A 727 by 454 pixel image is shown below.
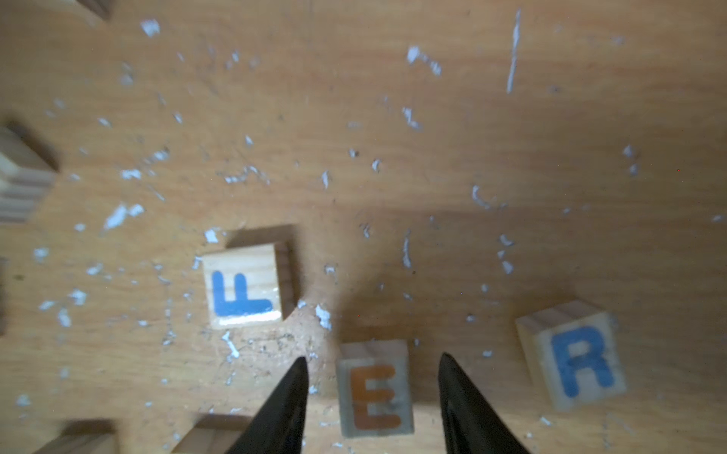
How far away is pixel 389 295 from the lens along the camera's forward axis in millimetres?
111

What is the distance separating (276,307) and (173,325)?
5.6cm

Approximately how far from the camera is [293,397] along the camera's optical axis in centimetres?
7.7

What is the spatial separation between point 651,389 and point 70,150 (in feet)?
0.891

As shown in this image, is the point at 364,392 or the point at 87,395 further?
the point at 87,395

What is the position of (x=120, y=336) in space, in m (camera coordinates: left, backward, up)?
(0.111, -0.116, -0.047)

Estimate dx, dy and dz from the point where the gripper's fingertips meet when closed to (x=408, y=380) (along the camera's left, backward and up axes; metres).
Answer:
(-0.016, 0.000, -0.003)

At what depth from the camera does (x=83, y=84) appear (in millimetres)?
114

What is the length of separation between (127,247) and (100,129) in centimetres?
5.1

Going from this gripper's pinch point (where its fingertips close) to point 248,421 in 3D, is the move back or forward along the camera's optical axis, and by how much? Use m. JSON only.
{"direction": "forward", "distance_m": 0.019}

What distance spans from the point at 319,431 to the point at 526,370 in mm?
94

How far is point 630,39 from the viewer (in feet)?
0.340

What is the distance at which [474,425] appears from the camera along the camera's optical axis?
6.4 cm

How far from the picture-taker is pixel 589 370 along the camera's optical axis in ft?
0.309

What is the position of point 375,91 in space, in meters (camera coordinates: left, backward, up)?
(-0.005, -0.109, 0.053)

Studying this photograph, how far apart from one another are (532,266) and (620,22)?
100 mm

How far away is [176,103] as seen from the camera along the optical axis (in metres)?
0.112

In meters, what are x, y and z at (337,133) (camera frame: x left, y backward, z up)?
(0.011, -0.110, 0.037)

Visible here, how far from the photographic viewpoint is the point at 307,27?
0.109 m

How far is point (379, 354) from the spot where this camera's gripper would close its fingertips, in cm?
0.8

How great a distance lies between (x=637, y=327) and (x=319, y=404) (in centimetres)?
13.9

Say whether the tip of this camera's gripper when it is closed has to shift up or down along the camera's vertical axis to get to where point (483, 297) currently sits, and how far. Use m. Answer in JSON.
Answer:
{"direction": "up", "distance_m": 0.022}

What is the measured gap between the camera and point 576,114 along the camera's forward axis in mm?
105

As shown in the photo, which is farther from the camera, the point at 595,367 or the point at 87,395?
the point at 87,395
